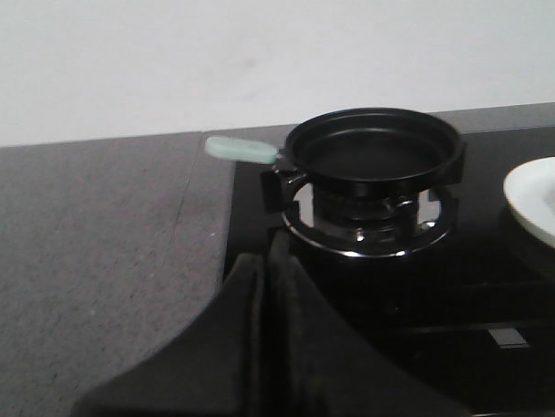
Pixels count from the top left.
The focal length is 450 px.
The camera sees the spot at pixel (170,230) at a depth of 48.5 cm.
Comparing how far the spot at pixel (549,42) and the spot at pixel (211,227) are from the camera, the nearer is the spot at pixel (211,227).
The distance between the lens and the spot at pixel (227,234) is 47.0 cm.
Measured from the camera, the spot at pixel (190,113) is 70.2 cm away.
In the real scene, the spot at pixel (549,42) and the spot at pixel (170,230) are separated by 61.1 cm, point to point.
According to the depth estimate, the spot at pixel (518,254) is 40.7 cm from the camera.
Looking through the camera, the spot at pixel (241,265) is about 11.3 cm away.
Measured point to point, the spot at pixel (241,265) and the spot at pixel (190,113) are 62.5 cm apart.
